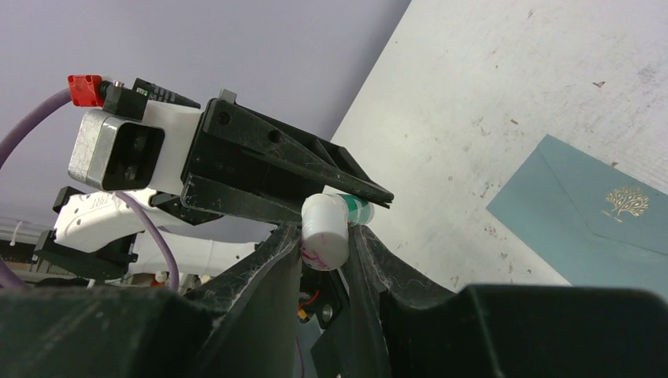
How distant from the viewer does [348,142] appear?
2.457ft

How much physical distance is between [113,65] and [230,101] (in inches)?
22.00

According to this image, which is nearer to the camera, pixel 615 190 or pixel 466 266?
pixel 615 190

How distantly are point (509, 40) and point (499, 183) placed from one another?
0.208m

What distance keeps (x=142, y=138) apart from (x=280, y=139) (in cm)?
8.1

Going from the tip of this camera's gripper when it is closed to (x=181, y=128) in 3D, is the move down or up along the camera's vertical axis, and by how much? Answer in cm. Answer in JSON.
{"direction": "up", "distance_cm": 5.7}

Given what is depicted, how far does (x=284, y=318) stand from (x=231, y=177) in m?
0.138

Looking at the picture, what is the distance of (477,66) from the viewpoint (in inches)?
19.82

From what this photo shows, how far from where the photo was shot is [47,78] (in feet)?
1.994

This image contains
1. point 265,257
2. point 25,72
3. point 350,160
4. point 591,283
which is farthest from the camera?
point 25,72

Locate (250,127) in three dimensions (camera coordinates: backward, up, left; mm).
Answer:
(-212, 38, 50)

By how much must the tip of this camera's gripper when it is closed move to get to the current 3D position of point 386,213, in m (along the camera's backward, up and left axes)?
(-0.433, -0.025, -0.096)

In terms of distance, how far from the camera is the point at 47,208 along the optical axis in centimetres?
71.7

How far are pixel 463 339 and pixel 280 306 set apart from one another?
0.066 metres

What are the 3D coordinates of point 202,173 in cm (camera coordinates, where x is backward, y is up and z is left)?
(-21.6, 0.9, 8.1)

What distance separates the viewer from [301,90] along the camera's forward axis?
0.769 metres

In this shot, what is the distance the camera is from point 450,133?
0.512m

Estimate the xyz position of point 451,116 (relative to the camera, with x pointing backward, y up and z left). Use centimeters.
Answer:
(-51.9, 10.9, -18.3)

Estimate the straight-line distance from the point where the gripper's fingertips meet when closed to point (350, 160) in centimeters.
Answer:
10.7

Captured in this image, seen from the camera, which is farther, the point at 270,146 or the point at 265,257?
the point at 270,146

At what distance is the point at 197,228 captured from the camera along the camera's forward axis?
0.877 metres

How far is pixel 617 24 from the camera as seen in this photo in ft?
1.183

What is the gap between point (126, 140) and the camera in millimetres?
190

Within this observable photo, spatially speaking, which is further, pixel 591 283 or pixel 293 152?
pixel 591 283

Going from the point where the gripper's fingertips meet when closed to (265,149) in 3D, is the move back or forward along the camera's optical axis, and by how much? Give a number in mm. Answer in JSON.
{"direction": "forward", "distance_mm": 64}

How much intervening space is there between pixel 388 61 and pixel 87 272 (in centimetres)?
63.9

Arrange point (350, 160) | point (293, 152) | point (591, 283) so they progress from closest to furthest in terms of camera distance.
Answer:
point (293, 152) < point (350, 160) < point (591, 283)
